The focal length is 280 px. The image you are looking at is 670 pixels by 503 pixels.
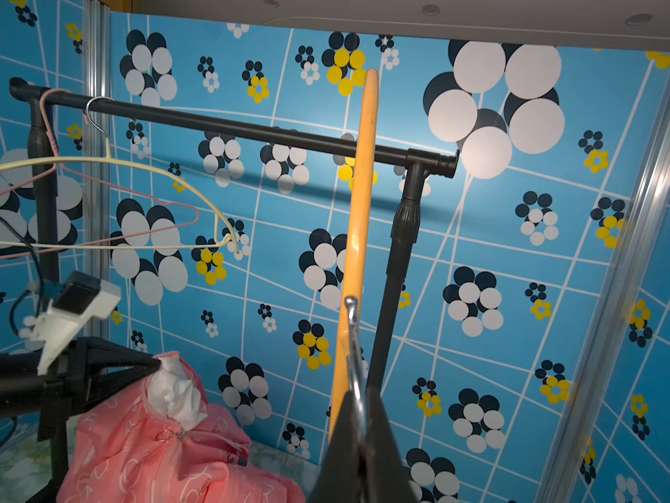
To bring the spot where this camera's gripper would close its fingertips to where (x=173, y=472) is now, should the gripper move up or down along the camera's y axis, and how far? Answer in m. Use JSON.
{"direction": "down", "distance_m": 0.191}

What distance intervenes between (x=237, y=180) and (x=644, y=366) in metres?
0.856

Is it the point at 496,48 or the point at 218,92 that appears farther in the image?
the point at 218,92

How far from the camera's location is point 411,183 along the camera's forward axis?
0.333 metres

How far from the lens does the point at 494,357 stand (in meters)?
0.582

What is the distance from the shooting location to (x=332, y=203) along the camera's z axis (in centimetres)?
63.8

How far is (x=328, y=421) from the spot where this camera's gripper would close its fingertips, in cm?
72.7

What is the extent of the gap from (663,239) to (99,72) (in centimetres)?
123.1

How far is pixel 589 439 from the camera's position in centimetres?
51.4

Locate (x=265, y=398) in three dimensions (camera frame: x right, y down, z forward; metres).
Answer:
(-0.184, 0.369, 0.775)

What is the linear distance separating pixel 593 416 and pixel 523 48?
0.658 metres

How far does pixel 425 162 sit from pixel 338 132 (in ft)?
1.102

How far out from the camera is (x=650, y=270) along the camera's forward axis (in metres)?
0.439

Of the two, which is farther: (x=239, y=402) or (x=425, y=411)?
(x=239, y=402)

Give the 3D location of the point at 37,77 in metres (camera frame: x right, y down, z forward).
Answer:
(-0.653, -0.358, 0.654)

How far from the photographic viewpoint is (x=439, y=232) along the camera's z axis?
57.7cm

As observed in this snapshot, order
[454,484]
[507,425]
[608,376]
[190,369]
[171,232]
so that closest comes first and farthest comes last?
[190,369], [608,376], [507,425], [454,484], [171,232]

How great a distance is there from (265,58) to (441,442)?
917mm

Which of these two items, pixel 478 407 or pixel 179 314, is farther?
pixel 179 314

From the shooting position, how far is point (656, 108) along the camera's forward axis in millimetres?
439

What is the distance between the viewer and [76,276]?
0.311 meters

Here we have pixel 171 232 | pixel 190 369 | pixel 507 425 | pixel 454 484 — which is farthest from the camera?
pixel 171 232

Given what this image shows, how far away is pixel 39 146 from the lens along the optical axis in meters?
0.455

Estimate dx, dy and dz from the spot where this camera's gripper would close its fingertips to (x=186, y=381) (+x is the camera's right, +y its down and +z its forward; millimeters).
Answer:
(-204, 113, 296)

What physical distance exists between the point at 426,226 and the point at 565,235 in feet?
0.841

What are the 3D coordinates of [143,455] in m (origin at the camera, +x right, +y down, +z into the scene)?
(-0.236, 0.235, 0.368)

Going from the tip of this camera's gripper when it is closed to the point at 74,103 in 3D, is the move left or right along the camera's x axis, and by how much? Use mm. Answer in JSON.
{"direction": "left", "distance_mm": 395}
